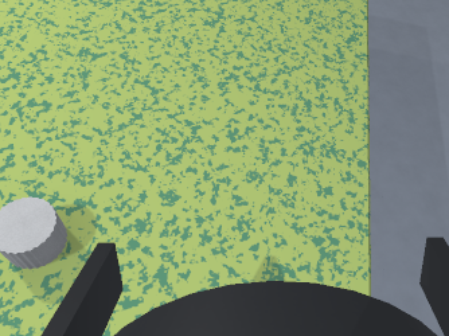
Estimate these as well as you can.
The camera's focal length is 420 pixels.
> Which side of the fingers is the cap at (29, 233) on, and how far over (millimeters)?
left: 114
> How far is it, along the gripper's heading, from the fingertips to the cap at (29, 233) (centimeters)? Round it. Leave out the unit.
6
